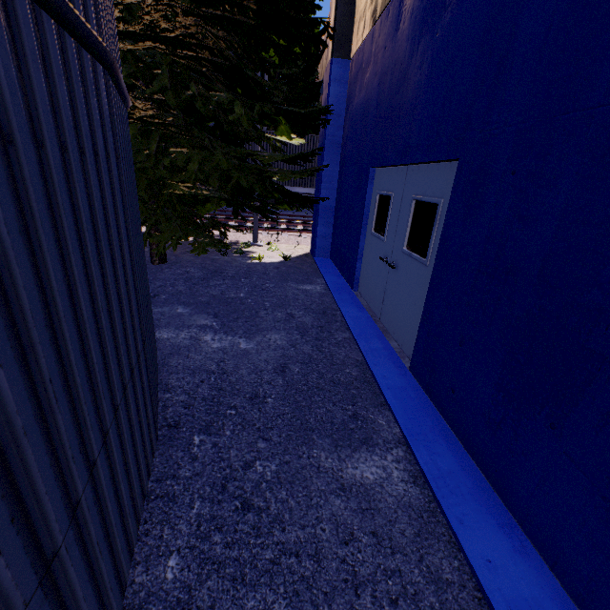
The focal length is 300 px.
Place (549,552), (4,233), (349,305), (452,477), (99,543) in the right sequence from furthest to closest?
(349,305), (452,477), (549,552), (99,543), (4,233)

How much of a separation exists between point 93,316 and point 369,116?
20.6ft

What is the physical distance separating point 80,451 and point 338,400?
254 centimetres

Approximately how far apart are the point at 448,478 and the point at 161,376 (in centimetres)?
309

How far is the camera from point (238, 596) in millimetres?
1755

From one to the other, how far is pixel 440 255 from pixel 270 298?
3537 millimetres

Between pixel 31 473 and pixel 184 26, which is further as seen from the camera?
pixel 184 26

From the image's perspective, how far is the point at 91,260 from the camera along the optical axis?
4.70 feet

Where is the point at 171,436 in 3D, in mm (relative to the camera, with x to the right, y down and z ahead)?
(-1217, 1191, 2771)

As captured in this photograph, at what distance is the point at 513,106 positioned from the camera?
7.79 ft

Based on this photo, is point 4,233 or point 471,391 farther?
point 471,391

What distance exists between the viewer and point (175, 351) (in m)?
4.07

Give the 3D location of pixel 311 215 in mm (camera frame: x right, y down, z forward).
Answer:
(369, -5310, 18172)

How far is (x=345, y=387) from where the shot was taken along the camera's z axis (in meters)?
3.62

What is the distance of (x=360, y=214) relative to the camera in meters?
6.32

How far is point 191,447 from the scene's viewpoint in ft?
8.77

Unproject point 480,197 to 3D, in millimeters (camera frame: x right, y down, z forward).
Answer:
(1562, -952, 2709)

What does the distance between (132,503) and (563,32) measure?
13.4ft

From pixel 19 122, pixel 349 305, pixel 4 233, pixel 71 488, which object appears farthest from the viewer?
pixel 349 305

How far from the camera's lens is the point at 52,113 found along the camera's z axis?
113cm

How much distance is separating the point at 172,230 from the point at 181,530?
19.5ft

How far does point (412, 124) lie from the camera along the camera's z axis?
13.4ft

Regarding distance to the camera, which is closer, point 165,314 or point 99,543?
point 99,543
